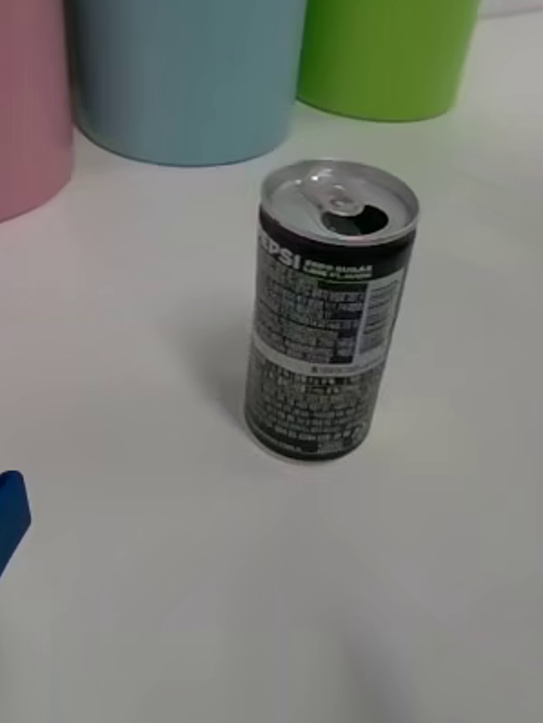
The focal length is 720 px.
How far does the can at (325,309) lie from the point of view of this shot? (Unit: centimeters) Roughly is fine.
Approximately 22 centimeters

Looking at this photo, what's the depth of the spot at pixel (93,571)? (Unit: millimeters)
Approximately 236 millimeters

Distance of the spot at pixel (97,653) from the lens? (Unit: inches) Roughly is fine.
Approximately 9 inches

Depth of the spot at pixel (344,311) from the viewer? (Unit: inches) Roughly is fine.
Approximately 9 inches

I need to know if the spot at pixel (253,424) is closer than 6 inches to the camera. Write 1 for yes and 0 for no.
0

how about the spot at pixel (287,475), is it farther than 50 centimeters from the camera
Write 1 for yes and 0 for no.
0

